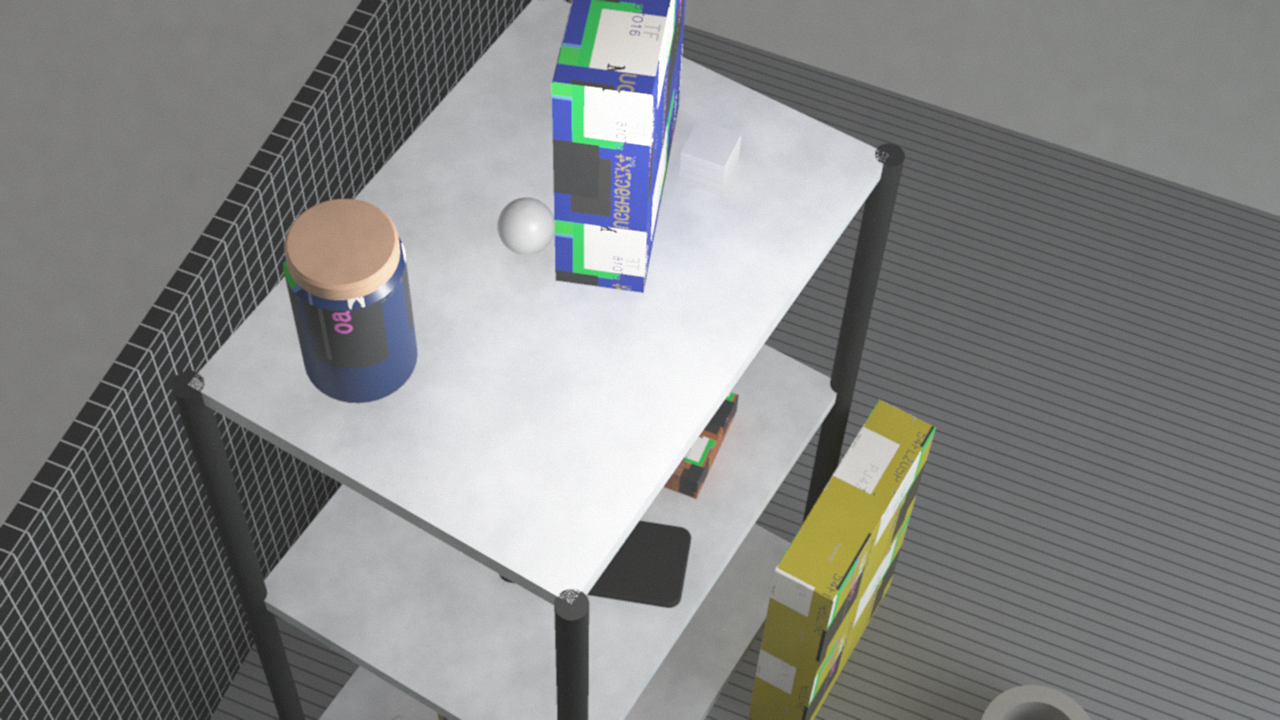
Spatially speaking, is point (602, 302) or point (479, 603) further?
point (479, 603)

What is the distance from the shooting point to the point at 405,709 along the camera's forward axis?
1.82m

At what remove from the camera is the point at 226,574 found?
1736mm

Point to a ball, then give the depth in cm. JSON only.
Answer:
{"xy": [526, 226], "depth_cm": 131.9}

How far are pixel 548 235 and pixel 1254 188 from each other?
236.2cm

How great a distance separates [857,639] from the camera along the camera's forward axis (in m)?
1.87

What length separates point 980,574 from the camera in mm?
1929

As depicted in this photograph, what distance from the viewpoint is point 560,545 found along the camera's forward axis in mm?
1225

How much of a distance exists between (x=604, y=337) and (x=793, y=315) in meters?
0.81

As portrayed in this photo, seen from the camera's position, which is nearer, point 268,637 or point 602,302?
point 602,302

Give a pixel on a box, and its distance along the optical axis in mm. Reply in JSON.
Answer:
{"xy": [839, 566], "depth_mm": 1591}

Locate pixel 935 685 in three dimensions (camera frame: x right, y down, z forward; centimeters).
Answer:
(28.4, 31.2, 186.2)

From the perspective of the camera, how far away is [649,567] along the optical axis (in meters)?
1.55

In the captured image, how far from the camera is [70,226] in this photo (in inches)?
129.10

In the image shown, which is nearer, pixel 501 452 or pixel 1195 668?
pixel 501 452

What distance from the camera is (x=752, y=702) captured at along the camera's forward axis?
180.9 cm

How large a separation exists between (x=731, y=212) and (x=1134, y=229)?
3.077 ft

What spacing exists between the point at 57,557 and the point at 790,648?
0.63 metres

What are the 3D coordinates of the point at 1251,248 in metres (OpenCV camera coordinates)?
(0.682, -0.124, 2.163)
